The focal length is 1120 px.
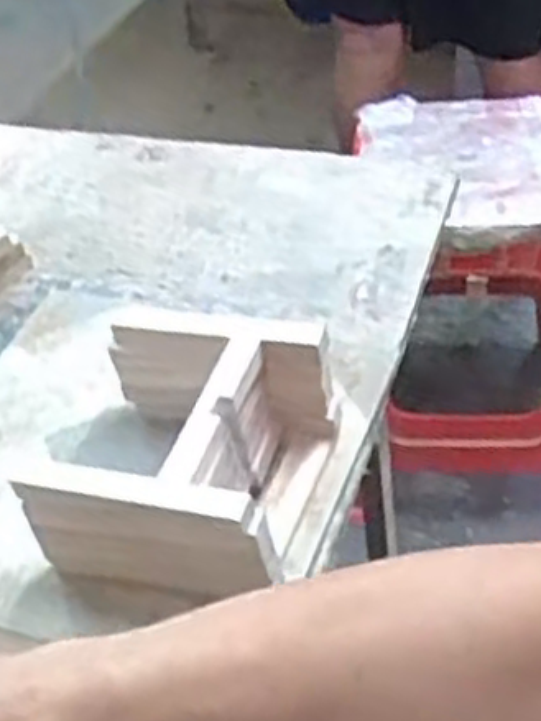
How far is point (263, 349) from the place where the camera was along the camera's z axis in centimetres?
72.8

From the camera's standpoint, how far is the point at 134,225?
3.263ft

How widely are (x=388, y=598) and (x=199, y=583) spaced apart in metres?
0.264

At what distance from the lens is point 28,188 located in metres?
1.053

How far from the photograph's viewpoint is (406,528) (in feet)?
5.166

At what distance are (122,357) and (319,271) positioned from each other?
22.1 centimetres

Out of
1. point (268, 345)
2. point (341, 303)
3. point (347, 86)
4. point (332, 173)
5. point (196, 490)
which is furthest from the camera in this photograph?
point (347, 86)

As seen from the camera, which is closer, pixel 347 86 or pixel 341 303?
pixel 341 303

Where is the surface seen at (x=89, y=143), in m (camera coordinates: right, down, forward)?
(-0.174, -0.209, 1.075)

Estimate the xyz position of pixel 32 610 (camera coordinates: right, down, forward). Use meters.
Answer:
(-0.150, 0.157, 0.704)

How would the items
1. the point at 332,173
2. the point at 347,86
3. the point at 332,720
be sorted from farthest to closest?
the point at 347,86 > the point at 332,173 > the point at 332,720

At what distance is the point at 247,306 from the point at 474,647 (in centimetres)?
52.5

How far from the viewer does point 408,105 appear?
1428 millimetres

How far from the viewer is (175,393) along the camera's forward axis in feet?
2.551

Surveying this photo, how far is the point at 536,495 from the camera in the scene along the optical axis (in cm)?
145.8

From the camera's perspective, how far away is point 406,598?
0.421 metres

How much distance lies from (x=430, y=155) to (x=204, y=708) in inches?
41.76

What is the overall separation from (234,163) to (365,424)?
0.354 metres

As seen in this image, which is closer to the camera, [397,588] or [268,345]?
[397,588]

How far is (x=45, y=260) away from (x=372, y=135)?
23.68 inches

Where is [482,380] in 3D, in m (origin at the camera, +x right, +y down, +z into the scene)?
(0.352, 0.032, 1.855)

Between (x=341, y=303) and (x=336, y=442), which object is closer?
(x=336, y=442)

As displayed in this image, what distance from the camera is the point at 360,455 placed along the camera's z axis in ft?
2.555
